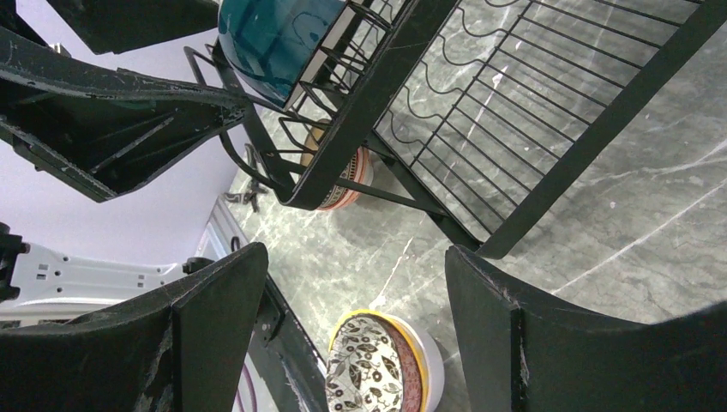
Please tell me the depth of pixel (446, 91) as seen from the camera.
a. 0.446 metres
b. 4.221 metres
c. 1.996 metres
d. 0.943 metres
a. 0.446 metres
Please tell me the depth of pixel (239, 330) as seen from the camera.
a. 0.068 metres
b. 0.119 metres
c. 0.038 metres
b. 0.119 metres
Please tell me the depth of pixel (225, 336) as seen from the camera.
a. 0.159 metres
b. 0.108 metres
b. 0.108 metres
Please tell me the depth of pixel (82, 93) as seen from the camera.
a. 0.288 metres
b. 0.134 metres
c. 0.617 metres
b. 0.134 metres
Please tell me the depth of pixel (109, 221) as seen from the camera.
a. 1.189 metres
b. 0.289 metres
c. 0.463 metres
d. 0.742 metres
d. 0.742 metres
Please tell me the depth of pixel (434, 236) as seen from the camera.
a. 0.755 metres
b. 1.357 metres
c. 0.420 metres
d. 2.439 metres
c. 0.420 metres
